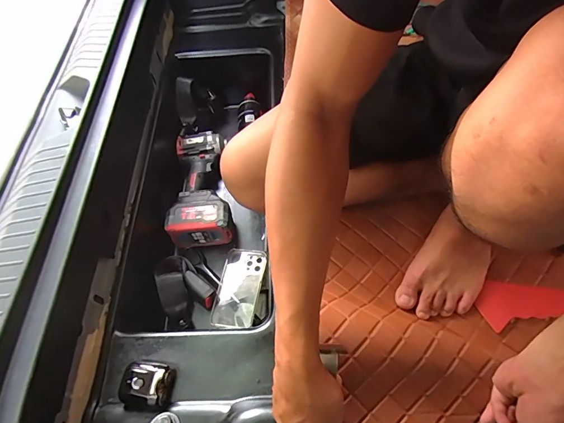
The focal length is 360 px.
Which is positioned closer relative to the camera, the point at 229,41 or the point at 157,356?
the point at 157,356

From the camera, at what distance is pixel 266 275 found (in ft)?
2.380

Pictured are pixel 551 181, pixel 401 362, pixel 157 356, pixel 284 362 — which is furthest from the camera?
pixel 157 356

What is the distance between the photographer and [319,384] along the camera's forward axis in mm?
359

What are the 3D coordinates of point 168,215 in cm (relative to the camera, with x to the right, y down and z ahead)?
(-23.0, 0.7, 73.4)

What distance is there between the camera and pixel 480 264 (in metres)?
0.539

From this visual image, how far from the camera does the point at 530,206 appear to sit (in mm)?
201

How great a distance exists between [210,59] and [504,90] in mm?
796

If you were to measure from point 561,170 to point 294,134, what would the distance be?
0.210 m

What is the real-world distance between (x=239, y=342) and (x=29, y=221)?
32.1 cm

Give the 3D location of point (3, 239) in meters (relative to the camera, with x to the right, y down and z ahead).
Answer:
(-0.350, 0.035, 0.457)

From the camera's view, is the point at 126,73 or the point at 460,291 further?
the point at 126,73

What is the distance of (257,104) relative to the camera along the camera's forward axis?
91.1cm

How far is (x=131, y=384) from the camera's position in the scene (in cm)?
48.9

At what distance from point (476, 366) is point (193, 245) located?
54.7cm

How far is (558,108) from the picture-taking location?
0.569 ft

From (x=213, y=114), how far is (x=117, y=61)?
320 millimetres

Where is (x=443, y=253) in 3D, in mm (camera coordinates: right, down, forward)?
(238, 62, 535)

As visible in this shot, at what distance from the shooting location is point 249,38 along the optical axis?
2.906 ft

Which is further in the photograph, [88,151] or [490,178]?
[88,151]

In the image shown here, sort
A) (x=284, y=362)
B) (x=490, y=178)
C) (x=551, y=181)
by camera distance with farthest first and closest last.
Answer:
(x=284, y=362), (x=490, y=178), (x=551, y=181)

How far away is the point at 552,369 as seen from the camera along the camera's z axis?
35.0cm

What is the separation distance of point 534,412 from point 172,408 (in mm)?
428
